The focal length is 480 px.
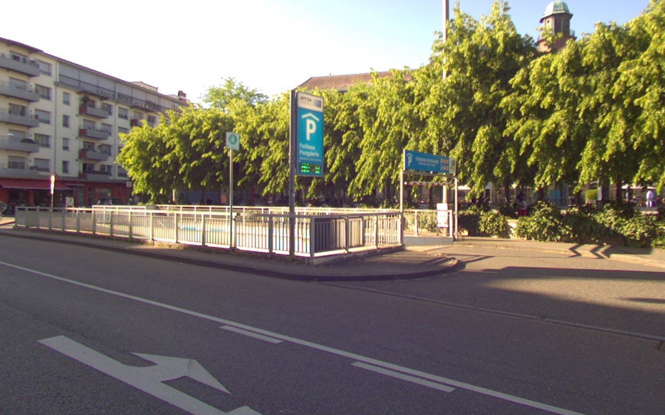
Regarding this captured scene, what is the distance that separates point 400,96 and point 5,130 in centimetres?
4851

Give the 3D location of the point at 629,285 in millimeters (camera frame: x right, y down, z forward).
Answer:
(5253, 1336, 8699)

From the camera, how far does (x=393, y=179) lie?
2175 centimetres

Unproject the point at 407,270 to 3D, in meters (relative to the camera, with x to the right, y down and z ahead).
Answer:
(1.55, 1.26, 10.07)

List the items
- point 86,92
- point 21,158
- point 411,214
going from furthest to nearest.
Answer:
point 86,92, point 21,158, point 411,214

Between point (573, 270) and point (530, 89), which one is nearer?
point (573, 270)

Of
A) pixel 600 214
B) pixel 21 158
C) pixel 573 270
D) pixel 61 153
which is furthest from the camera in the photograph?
pixel 61 153

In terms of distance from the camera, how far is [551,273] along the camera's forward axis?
1013cm

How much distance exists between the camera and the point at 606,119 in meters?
13.3

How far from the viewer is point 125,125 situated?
69137 mm

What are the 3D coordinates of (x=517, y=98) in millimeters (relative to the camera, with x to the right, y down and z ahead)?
(6128, -3523, 15973)

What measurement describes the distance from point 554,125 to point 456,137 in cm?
415

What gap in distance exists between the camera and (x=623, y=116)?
13.3 metres

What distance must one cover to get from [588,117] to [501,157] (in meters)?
3.22

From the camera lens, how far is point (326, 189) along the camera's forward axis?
84.5 ft

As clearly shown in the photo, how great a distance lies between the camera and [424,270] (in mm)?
9902

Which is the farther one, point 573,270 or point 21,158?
point 21,158

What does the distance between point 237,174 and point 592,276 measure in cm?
2392

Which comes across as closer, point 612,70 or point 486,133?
point 612,70

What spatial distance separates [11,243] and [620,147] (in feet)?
66.6

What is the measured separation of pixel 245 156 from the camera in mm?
28322

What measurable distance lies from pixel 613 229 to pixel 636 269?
4.22 meters

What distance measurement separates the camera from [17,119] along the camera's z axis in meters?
50.1
